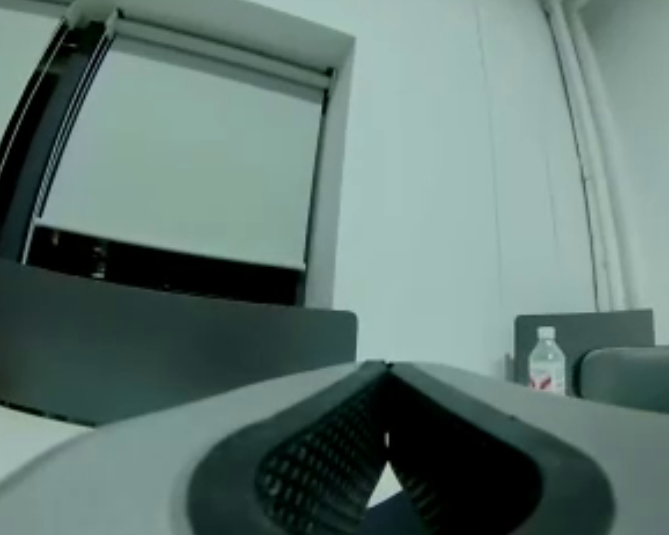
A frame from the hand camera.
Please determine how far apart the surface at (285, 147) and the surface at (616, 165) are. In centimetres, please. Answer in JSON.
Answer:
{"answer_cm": 146.5}
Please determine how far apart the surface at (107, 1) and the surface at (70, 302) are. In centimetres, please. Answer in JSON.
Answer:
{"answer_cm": 81.0}
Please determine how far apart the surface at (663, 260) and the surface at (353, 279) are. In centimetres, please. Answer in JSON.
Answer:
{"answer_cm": 144.5}
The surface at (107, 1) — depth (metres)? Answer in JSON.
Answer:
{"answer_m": 0.710}
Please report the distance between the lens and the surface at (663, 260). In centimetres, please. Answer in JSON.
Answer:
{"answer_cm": 116.8}
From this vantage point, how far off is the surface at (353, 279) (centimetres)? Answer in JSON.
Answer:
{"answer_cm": 78.6}
